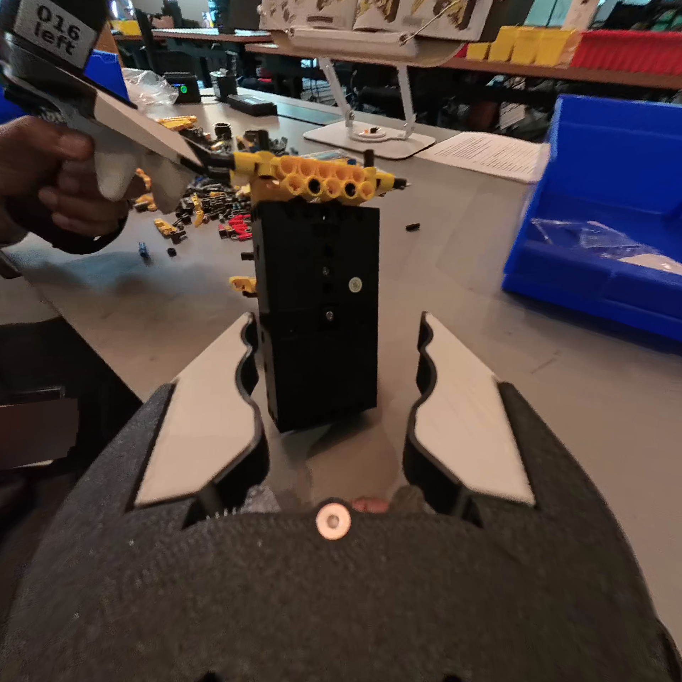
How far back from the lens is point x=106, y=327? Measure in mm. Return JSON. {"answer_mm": 215}
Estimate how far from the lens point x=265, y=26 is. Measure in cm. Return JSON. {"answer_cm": 47.0}
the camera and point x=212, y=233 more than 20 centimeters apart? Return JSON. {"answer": true}
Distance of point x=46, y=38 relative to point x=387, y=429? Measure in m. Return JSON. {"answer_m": 0.355}
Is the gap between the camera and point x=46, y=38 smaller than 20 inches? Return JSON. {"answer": true}
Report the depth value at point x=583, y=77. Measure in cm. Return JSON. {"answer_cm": 114.7}
